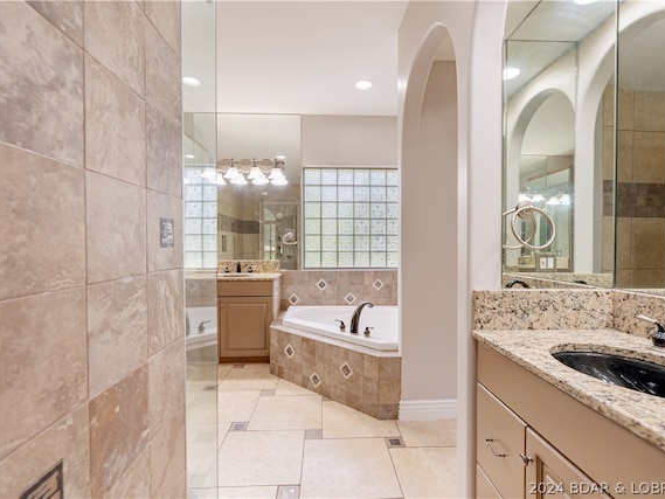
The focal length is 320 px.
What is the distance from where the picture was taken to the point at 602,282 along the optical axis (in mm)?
1448

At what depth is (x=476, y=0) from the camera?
4.15 feet

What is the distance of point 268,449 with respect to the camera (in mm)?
2012

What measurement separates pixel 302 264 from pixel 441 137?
2309 mm

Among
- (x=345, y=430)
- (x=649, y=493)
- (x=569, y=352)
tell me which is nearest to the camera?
(x=649, y=493)

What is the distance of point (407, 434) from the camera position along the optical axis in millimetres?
2157

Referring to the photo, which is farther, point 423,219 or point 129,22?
point 423,219

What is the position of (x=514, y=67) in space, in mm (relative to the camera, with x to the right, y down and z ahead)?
(990, -989, 1751)

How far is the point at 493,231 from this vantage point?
133 cm

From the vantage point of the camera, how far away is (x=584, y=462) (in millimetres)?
734

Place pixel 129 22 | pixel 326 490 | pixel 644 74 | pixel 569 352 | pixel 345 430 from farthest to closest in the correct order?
pixel 345 430
pixel 326 490
pixel 644 74
pixel 569 352
pixel 129 22

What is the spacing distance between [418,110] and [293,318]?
2.27 meters

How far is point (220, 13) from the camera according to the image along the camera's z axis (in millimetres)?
2213

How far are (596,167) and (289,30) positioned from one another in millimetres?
2173

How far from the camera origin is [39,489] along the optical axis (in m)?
0.56

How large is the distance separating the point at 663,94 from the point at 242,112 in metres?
3.76

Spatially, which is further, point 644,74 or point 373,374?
point 373,374

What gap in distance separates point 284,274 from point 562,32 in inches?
129

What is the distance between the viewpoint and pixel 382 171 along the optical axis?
4.11 metres

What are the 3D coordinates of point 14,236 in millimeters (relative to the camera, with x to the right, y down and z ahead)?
(-494, -20, 506)

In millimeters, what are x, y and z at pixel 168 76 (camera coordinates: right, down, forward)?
(-509, -539, 1012)

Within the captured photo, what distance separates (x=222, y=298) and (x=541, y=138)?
3.08 m

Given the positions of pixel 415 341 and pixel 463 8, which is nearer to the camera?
pixel 463 8
